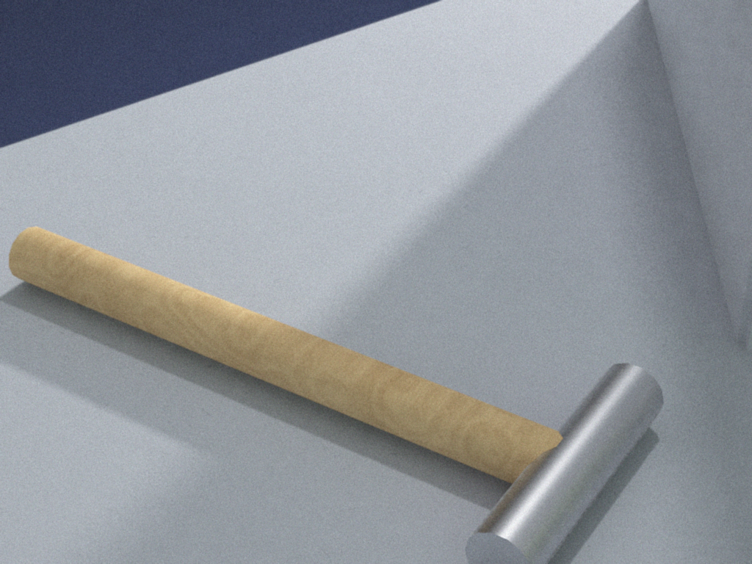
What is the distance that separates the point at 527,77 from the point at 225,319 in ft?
0.97

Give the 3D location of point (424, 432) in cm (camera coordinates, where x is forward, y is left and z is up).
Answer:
(57.6, -1.9, -5.7)

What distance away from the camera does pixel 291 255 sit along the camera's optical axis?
27.62 inches

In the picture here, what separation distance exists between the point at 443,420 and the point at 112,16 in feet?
8.41

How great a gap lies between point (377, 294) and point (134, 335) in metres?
0.11

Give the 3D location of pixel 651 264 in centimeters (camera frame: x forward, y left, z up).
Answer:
(69.4, -12.7, 0.8)

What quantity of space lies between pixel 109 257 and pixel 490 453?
200 millimetres

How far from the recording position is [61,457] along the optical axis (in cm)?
58.9

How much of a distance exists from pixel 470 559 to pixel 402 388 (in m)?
0.08

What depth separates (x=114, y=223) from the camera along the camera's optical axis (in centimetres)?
72.4

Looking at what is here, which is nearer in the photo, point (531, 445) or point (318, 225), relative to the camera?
point (531, 445)

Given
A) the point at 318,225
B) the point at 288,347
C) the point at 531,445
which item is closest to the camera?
the point at 531,445

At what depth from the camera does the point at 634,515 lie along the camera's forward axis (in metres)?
0.56

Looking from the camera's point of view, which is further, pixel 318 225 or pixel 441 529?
pixel 318 225

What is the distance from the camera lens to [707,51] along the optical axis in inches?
28.44

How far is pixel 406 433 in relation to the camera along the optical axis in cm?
58.2

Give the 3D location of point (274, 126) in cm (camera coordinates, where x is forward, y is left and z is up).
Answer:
(79.9, 5.4, 8.2)

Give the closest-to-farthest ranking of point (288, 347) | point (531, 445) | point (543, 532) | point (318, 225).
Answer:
point (543, 532) < point (531, 445) < point (288, 347) < point (318, 225)

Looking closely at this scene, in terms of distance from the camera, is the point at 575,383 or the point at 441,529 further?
the point at 575,383

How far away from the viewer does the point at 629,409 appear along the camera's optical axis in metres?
0.57

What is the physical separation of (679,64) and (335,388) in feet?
1.03

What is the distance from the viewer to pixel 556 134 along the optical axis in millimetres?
791

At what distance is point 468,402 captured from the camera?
0.57 m
